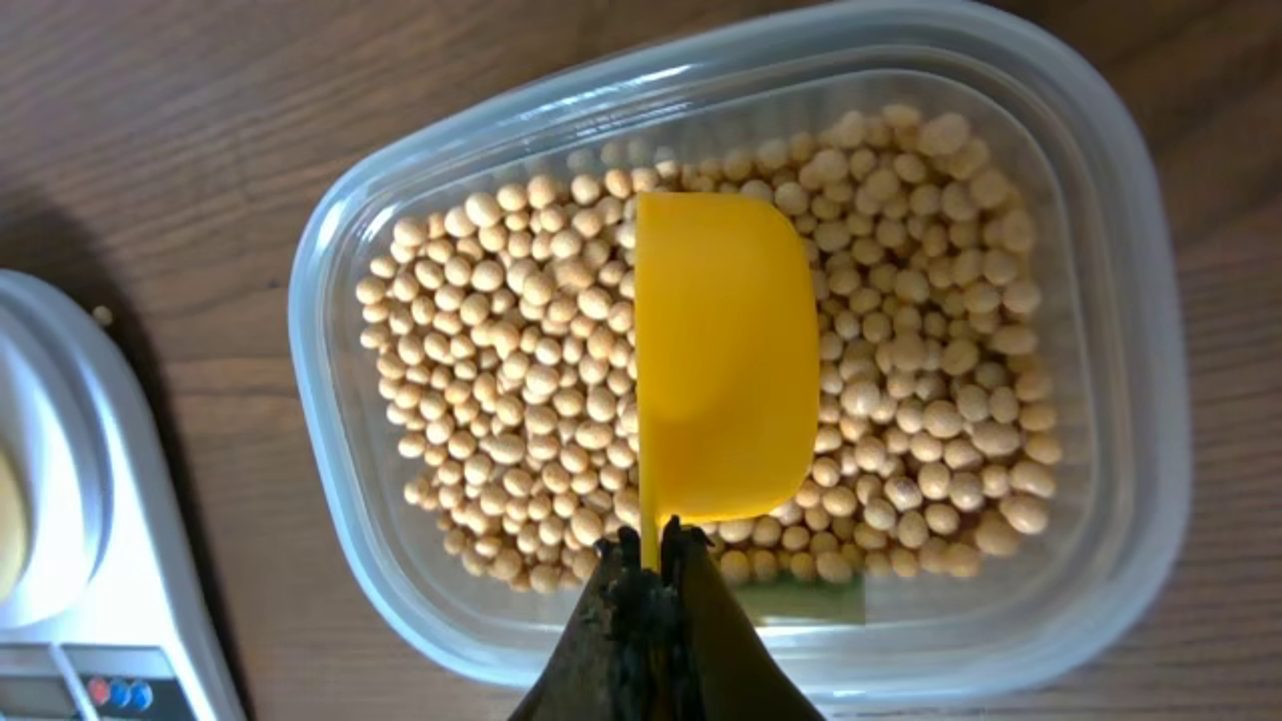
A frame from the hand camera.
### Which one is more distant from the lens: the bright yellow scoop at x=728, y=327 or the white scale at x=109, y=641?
the white scale

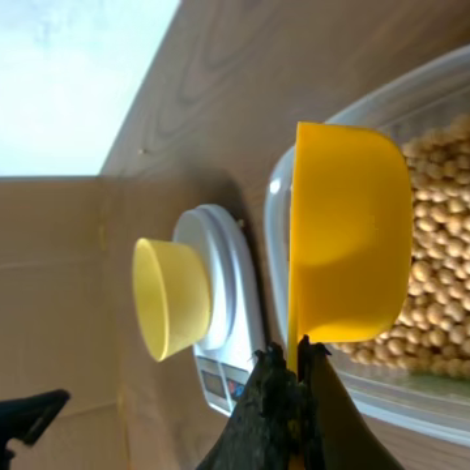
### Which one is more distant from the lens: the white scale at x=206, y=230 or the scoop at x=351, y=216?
the white scale

